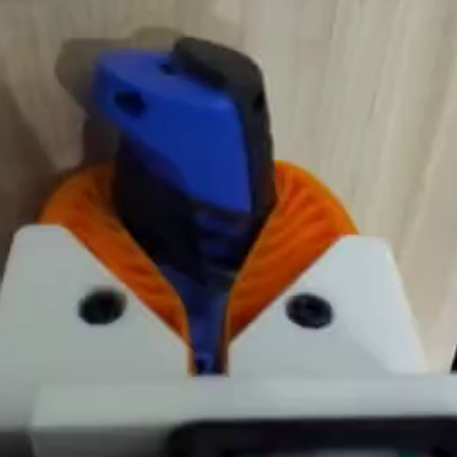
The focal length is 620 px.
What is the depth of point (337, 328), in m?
0.126
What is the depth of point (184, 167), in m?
0.161
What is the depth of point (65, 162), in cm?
18.3
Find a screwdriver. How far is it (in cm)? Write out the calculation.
Pixel: (184, 179)
Edge pixels: (121, 220), (271, 192)
Apparent size = √((271 - 121)² + (220 - 192)²) = 153 px
Real size ≈ 4.2 cm
Distance from the camera = focal length × real size / apparent size = 620 × 4.2 / 153 = 17.0 cm
